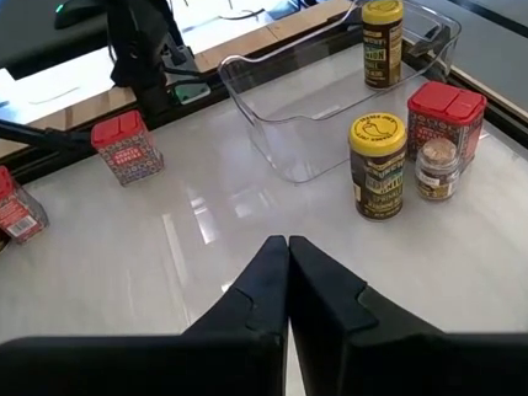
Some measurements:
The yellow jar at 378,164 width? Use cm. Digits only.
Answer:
4.7
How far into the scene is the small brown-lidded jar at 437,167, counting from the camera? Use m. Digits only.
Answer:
0.387
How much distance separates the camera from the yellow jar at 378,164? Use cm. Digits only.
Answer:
36.0
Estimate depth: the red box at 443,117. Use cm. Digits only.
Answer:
38.9
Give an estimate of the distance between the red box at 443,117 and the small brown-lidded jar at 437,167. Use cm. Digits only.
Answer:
5.0
